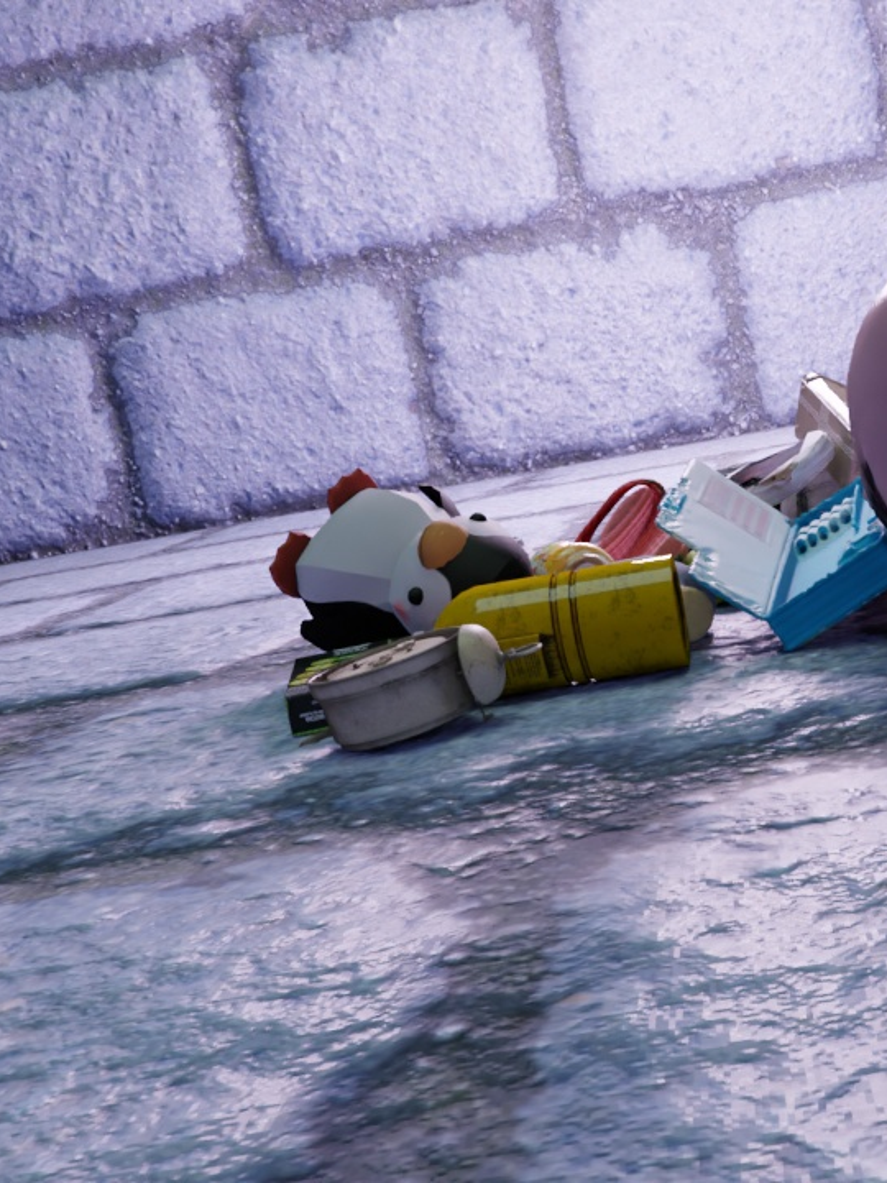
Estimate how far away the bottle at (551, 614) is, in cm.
91.6
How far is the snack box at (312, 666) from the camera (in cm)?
98.7
